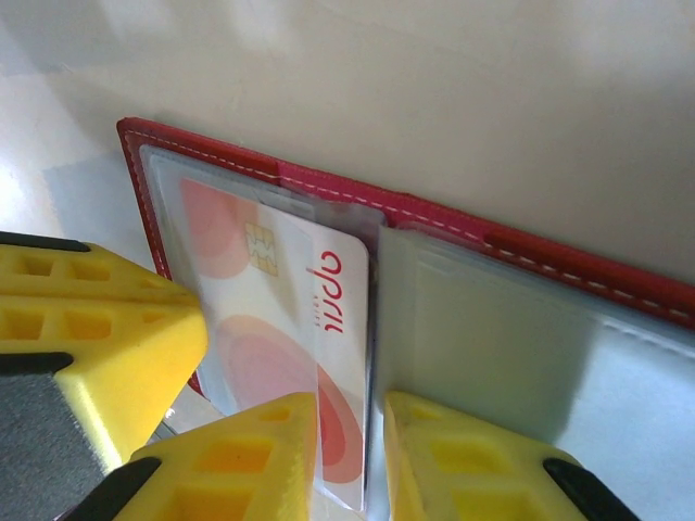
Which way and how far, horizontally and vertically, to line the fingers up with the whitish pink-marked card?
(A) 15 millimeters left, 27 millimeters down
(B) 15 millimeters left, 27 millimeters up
(B) 15 millimeters left, 27 millimeters up

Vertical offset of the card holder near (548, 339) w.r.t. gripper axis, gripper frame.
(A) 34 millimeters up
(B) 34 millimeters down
(A) 34 millimeters up

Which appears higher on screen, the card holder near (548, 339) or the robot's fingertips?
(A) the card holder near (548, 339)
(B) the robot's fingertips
(A) the card holder near (548, 339)

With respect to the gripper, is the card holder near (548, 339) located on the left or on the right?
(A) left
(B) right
(B) right

